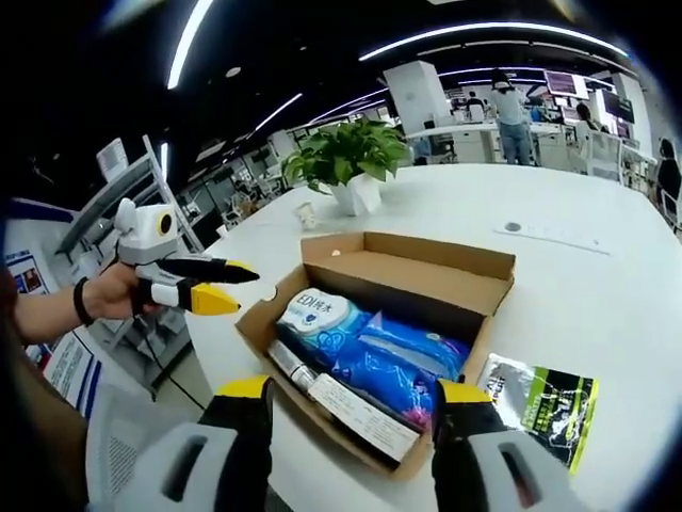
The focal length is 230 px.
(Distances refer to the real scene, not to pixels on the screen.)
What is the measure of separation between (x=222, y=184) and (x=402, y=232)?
643.1 cm

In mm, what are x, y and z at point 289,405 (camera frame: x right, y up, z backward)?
(-84, -176, -259)

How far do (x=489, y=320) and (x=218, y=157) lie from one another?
22.591ft

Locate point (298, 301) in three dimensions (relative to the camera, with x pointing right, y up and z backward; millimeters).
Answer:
(-79, -39, -332)

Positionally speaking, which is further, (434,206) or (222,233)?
(222,233)

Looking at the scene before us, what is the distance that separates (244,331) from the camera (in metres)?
0.306

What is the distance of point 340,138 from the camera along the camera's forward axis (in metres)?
0.532

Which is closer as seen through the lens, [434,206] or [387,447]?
[387,447]

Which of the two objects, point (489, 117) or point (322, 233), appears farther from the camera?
point (489, 117)

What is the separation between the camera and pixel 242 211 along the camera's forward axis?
4351 millimetres

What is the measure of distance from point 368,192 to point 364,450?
0.664m

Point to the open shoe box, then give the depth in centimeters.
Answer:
(384, 320), 25.9 centimeters

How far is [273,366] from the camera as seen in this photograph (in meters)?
0.296

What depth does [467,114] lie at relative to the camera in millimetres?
3589

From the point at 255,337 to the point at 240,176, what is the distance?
6559mm

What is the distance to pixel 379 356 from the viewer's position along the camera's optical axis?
0.711ft

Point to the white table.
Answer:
(597,256)

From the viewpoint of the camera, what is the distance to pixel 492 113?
1720 mm

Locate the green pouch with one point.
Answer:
(539, 411)

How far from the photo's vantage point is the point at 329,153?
55.3cm
